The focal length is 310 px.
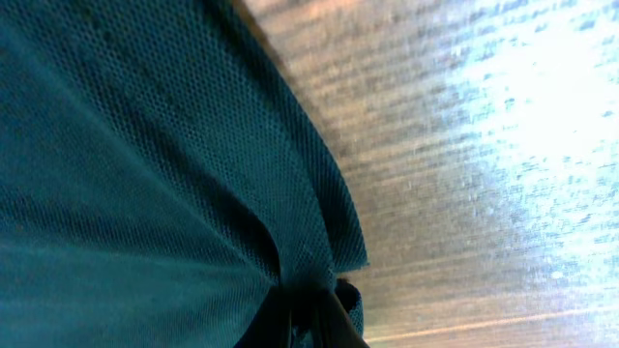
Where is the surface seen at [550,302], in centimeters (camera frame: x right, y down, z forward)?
(8.3, 4.4, 10.5)

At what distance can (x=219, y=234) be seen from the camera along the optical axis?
0.077 metres

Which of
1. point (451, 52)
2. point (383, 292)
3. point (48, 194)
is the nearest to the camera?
point (451, 52)

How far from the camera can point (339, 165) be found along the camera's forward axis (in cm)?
6.8

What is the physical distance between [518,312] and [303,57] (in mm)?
118

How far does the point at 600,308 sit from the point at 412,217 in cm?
8.7

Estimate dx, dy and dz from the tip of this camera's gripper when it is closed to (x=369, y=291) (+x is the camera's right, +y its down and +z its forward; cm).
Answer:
(2.1, 0.4, 0.8)

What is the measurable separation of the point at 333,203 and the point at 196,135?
33mm

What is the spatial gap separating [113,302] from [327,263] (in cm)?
8.1

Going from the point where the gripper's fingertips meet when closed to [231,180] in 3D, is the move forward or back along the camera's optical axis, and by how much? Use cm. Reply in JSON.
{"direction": "back", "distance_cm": 2.6}

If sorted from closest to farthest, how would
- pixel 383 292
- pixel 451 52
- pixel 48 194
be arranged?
pixel 451 52
pixel 48 194
pixel 383 292

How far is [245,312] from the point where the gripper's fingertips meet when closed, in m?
0.025

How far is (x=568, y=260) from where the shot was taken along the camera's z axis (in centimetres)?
8.9

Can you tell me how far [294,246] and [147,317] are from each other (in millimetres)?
76

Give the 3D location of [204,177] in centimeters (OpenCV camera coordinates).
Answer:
(-2.2, 0.1, 6.8)

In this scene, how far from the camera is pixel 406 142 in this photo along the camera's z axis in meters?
0.064

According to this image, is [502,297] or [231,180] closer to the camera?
[231,180]

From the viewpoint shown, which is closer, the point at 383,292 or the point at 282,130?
the point at 282,130

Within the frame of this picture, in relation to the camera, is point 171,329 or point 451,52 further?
point 171,329

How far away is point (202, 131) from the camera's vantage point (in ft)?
0.201

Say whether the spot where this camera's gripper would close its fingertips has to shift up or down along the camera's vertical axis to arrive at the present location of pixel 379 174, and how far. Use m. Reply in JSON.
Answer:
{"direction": "up", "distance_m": 0.034}

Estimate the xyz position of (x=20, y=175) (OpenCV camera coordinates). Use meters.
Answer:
(-0.065, 0.001, 0.070)

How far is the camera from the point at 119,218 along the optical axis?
0.257 ft

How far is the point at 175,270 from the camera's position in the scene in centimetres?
9.2

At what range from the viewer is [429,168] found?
0.224 feet

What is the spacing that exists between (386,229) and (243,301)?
5.2 centimetres

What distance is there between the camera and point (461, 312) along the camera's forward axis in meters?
0.111
